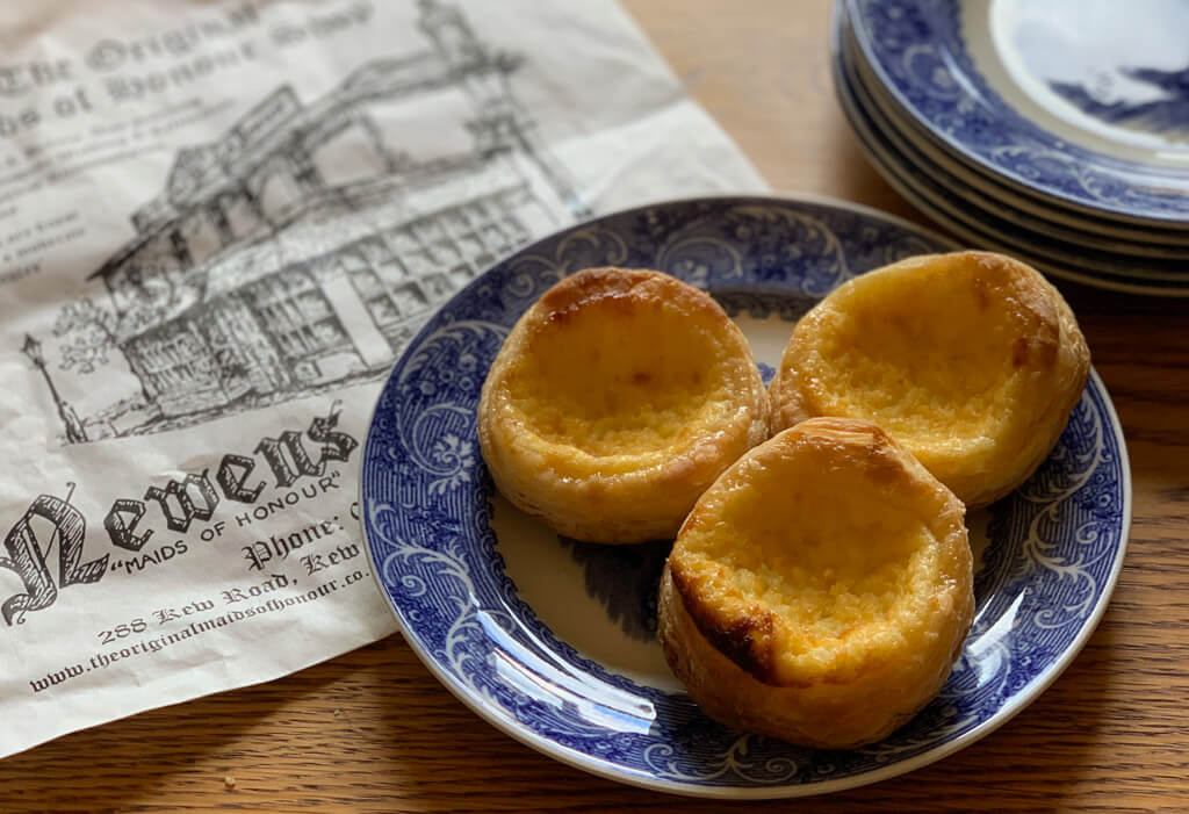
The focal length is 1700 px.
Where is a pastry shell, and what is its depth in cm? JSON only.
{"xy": [819, 588], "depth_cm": 37.0}
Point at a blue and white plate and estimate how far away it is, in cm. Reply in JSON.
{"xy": [598, 602], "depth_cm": 40.1}
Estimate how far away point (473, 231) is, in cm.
50.7
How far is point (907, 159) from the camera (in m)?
0.47
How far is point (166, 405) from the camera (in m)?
0.46
